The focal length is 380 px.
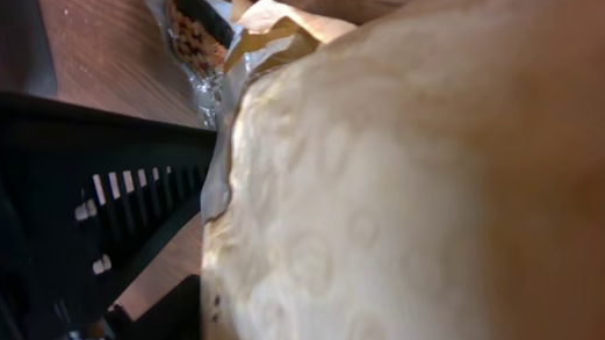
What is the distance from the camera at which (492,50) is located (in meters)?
0.070

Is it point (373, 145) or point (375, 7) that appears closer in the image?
point (373, 145)

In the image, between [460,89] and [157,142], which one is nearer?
[460,89]

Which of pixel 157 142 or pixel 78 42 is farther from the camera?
pixel 78 42

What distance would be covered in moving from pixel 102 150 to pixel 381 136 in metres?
0.085

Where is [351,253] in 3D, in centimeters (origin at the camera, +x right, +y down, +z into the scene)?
(0.9, 1.5, 6.8)

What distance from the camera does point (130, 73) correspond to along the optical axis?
21.6 cm

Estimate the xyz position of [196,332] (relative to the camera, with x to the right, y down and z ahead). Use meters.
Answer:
(-0.022, 0.034, 0.080)

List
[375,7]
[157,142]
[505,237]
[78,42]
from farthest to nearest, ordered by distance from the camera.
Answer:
1. [78,42]
2. [157,142]
3. [375,7]
4. [505,237]

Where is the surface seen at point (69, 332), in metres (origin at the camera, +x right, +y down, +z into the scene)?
(-0.074, 0.052, 0.124)

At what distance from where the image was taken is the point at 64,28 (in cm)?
27.0

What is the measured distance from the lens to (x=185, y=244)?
9.48 inches

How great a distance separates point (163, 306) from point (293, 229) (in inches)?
1.17

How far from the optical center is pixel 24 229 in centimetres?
10.4

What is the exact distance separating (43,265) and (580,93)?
13.8cm

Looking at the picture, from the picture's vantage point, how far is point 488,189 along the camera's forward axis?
62 millimetres

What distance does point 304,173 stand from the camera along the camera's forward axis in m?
0.080

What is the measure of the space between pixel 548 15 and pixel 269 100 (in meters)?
0.062

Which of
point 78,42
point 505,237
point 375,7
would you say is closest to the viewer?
point 505,237

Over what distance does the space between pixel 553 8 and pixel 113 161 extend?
120mm

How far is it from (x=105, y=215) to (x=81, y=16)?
0.559 feet

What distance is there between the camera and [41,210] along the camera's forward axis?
0.106 metres

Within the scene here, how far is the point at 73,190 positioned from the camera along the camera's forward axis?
0.365 ft
